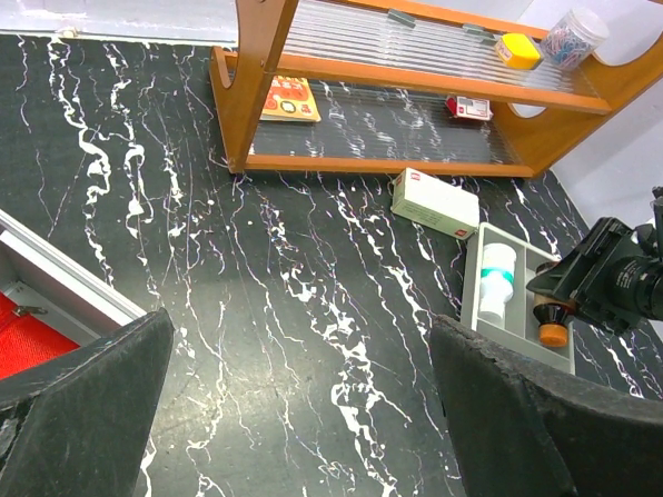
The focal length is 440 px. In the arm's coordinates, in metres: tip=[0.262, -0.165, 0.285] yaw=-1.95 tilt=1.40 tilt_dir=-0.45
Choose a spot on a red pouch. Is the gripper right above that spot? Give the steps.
Red pouch: pixel (1, 341)
Going straight down, the gripper lands at: (191, 437)
Error right in the picture ≈ -0.157 m
Error up in the picture ≈ 0.059 m
Picture right, in the arm's axes = (cos(yaw), sin(yaw)) = (cos(-1.95), sin(-1.95)) = (-0.370, -0.929)
Picture up, in the arm's axes = (-sin(yaw), cos(yaw)) = (0.929, -0.370)
Move = error right · picture right + error up · picture up = -0.157 · (-0.370, -0.929) + 0.059 · (0.929, -0.370) = (0.113, 0.124) m
New position = tip + move = (0.262, -0.165) + (0.113, 0.124) = (0.375, -0.041) m
Length of the move = √(0.113² + 0.124²) = 0.168 m
Lined up (within 0.02 m)? 0.168 ≥ 0.02, so no
